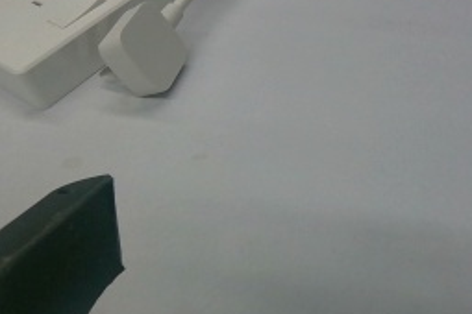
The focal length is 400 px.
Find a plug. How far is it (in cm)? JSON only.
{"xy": [143, 48], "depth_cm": 19.0}
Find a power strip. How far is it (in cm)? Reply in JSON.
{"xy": [23, 30], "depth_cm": 20.6}
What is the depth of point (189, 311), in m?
0.141
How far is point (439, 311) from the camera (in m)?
0.137
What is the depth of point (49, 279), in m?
0.066
